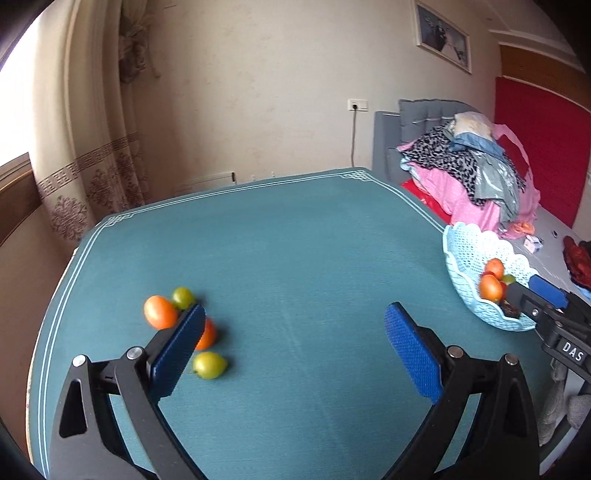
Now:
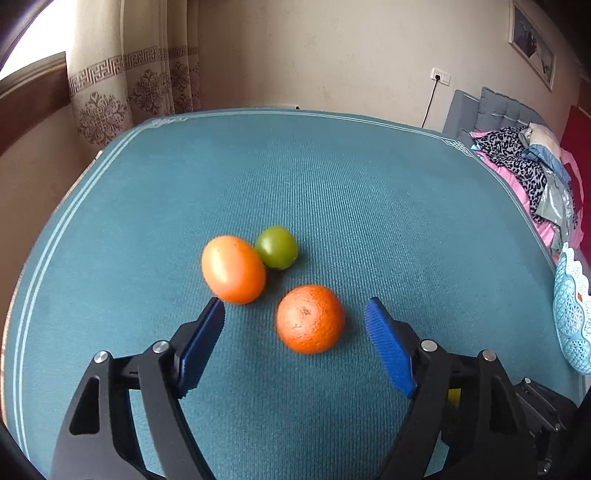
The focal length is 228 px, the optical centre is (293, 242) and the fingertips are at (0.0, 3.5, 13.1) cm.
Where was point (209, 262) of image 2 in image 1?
[148, 311]
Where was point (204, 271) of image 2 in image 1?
[146, 316]
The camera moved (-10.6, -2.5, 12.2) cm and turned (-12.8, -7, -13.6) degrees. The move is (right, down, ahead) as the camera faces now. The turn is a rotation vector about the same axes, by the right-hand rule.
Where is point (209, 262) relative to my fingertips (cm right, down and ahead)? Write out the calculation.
Match in image 1: (148, 311)
Lens distortion: too large to triangulate
Depth by eye ≈ 12.5 cm
Right of the camera ≈ -4.8 cm
Down from the camera ≈ 1.2 cm
Offset = (right, down, depth) − fingertips = (-4.8, 1.2, 12.5) − (0.0, 3.5, 13.1) = (-4.8, -2.3, -0.6) cm
Between the fingers? no
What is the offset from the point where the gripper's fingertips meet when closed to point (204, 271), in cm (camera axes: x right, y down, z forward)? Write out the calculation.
Match in image 1: (146, 316)
Lens distortion: too large to triangulate
Depth by eye ≈ 12.7 cm
Right of the camera ≈ -5.3 cm
Down from the camera ≈ 1.7 cm
Offset = (right, down, depth) − fingertips = (-5.3, 1.7, 12.7) − (0.0, 3.5, 13.1) = (-5.3, -1.8, -0.4) cm
Between the fingers? no
